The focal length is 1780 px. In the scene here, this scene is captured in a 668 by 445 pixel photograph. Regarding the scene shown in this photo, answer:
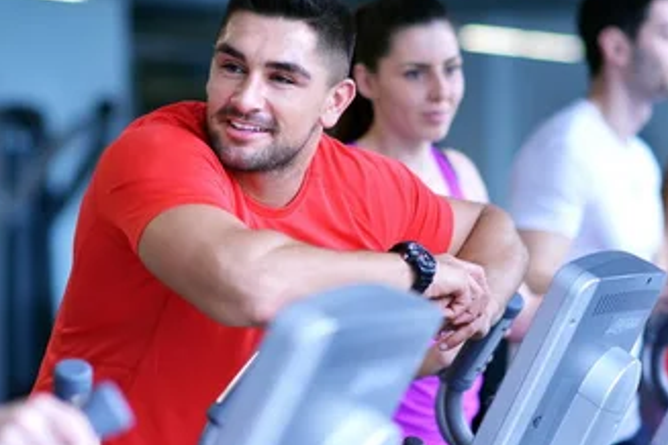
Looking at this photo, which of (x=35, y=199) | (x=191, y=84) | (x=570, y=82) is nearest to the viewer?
(x=35, y=199)

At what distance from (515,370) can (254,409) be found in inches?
31.0

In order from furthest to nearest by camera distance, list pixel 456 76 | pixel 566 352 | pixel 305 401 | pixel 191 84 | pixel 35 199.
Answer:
pixel 191 84 > pixel 35 199 > pixel 456 76 > pixel 566 352 > pixel 305 401

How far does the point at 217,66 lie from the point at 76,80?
26.0 ft

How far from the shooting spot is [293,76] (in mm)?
2514

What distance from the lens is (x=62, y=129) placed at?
10.2 metres

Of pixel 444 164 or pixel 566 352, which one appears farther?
pixel 444 164

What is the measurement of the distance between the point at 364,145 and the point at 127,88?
25.8ft

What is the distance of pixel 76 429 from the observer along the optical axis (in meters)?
1.35

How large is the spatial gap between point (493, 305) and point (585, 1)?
1.64m

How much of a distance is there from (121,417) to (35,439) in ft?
0.30

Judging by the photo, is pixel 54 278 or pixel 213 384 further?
pixel 54 278

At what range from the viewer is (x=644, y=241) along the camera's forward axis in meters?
3.72

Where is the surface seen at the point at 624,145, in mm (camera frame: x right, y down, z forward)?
(621, -164, 3830)

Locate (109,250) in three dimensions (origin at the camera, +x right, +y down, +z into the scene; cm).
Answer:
(-30, 4, 237)

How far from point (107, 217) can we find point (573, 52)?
13.3 meters

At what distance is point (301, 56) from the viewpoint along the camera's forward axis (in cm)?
253

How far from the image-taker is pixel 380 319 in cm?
148

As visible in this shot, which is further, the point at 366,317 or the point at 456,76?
the point at 456,76

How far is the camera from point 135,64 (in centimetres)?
1278

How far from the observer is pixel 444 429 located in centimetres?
258

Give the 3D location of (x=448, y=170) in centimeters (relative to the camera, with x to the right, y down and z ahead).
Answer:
(22, -10, 349)

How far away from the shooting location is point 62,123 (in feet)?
33.5
